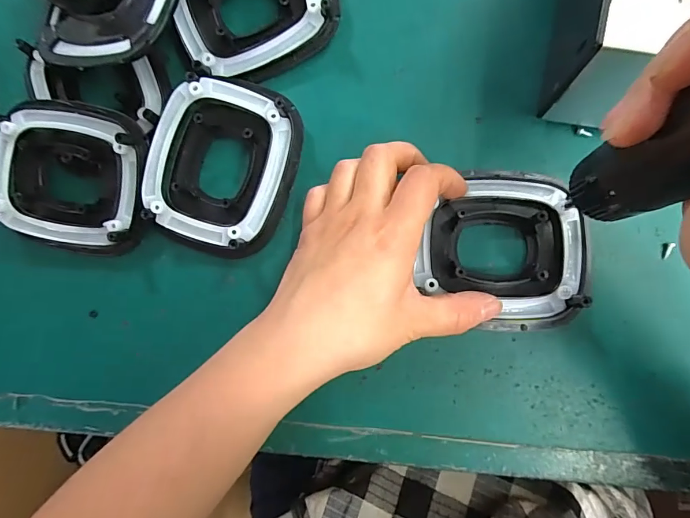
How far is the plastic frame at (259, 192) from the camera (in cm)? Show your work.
Opposite edges: (248, 82), (193, 247)
Actual size ~ 11.0 cm
Apparent size = sqrt((248 - 193)**2 + (247 - 82)**2) = 174 px
Focal length ~ 420 px
Depth = focal length * actual size / apparent size = 420 * 11.0 / 174 = 26.6 cm
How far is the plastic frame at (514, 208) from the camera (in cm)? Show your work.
Opposite edges: (416, 259), (590, 259)
Actual size ~ 10.3 cm
Apparent size = 590 - 416 = 174 px
Depth = focal length * actual size / apparent size = 420 * 10.3 / 174 = 24.9 cm
